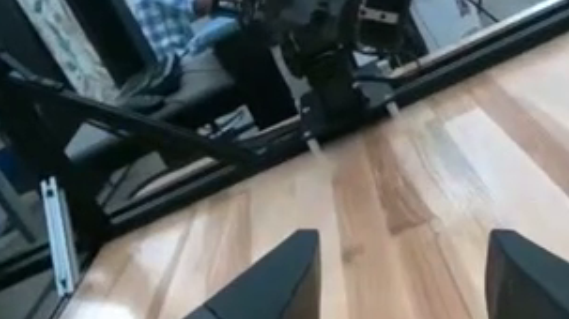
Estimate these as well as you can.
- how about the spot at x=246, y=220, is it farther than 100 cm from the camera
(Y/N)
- N
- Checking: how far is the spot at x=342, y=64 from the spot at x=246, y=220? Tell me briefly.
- Best guess: 22.0 cm.
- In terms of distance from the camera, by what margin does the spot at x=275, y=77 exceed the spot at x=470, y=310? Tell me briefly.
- Approximately 47.6 cm.
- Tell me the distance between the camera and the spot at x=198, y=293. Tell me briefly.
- Somewhere near 56.7 cm.
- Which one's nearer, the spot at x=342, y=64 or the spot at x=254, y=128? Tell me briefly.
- Looks like the spot at x=342, y=64.
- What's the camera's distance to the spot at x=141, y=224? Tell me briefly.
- Roughly 83.2 cm.
